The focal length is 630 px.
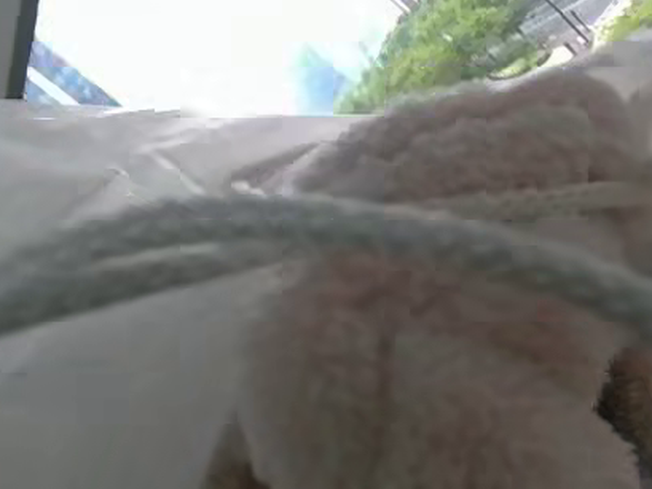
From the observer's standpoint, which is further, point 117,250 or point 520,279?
point 117,250

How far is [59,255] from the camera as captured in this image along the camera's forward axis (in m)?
0.101

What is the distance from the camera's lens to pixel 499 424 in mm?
68

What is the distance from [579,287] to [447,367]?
0.018 m

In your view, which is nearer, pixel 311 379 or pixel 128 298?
pixel 311 379

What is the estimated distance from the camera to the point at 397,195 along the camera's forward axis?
8.5 centimetres

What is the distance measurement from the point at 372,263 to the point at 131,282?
4.2 centimetres

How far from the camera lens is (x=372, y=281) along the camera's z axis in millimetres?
80

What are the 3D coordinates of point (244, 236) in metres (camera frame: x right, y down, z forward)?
(-0.011, -0.001, 0.091)

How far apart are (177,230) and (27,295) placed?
26mm

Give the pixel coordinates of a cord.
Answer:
(353,242)

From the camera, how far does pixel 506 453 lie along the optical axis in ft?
0.219

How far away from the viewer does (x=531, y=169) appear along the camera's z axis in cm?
8.0

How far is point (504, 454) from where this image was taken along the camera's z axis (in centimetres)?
6.7

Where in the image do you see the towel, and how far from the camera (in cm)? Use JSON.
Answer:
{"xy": [431, 440], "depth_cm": 7.0}

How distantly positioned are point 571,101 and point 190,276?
2.37 inches

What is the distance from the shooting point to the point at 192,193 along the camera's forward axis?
16.8 centimetres

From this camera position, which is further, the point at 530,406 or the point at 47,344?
the point at 47,344

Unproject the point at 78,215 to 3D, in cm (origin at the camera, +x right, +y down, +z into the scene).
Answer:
(-5.8, -0.6, 15.4)
